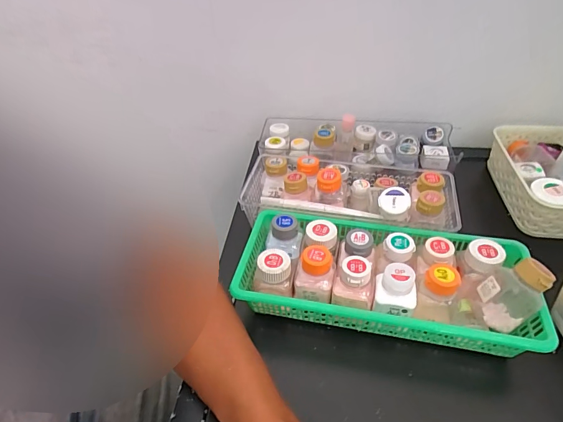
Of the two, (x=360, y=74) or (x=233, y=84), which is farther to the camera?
(x=233, y=84)

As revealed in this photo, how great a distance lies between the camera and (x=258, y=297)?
36.1 cm

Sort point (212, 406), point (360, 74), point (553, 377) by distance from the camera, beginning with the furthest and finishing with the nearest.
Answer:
point (360, 74) > point (553, 377) > point (212, 406)

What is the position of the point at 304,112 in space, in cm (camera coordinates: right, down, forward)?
(4.0, -17.5, 66.6)

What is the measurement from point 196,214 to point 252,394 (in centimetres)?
69.7

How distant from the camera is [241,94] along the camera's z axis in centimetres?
64.3

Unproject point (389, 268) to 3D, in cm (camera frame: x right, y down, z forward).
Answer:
(10.6, 5.7, 36.0)

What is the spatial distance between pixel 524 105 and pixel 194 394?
0.678 m

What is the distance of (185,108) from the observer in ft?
2.351

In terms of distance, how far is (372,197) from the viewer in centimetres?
47.7

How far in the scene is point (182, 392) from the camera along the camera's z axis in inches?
13.55

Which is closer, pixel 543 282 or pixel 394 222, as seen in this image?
pixel 543 282

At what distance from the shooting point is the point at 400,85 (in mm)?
604

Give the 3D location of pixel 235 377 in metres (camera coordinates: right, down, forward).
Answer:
(-0.038, 0.138, 0.298)

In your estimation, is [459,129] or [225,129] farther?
[225,129]

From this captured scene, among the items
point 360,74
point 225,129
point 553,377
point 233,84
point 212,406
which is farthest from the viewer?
point 225,129

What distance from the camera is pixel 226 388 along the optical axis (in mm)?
295

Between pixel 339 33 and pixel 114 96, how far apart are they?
19.57 inches

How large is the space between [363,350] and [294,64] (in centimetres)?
38.9

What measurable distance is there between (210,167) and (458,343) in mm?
624

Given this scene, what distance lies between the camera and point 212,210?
92.5 cm

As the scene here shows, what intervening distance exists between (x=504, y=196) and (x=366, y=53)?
28.4 cm

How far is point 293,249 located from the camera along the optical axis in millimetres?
420
